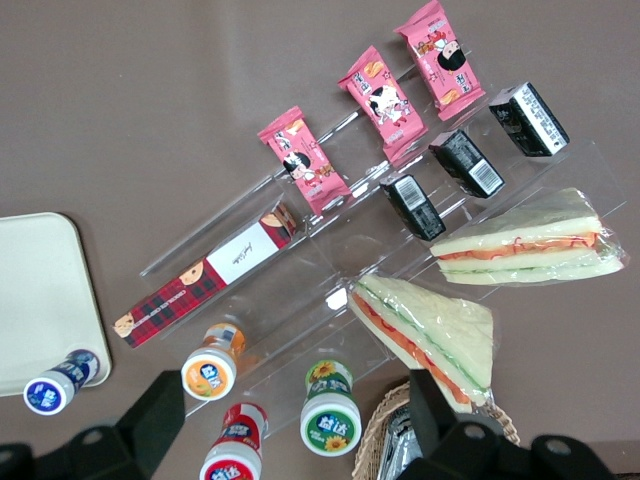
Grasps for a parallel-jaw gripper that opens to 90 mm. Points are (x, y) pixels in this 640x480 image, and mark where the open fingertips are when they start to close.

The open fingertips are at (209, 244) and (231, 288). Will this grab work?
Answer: Yes

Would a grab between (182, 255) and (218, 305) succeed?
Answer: Yes

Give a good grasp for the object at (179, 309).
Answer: [[191, 254], [224, 296]]

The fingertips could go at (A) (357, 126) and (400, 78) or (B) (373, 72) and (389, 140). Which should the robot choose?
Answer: A

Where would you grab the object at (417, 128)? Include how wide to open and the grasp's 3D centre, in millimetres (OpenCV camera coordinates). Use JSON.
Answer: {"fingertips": [[358, 124], [405, 89]], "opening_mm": 69, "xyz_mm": [70, -163, 469]}

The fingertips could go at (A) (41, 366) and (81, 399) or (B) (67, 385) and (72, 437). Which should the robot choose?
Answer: A

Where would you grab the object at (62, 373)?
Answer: [[40, 363], [80, 402]]

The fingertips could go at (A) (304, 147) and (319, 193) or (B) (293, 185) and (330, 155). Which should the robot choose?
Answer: B

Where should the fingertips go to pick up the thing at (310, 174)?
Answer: [[286, 180], [331, 147]]

